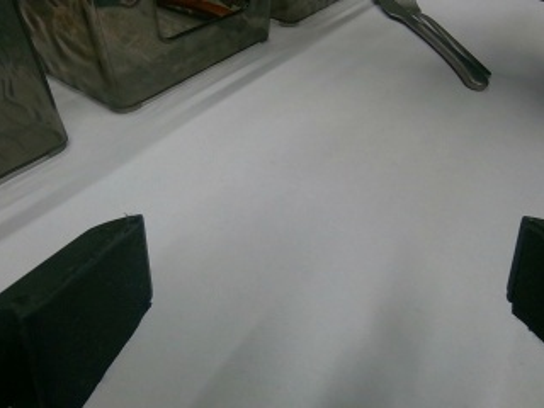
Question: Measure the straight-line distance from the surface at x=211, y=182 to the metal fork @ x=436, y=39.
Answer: roughly 25.2 cm

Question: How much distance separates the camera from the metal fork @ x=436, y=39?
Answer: roughly 31.1 cm

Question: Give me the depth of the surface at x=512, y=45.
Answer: roughly 33.1 cm

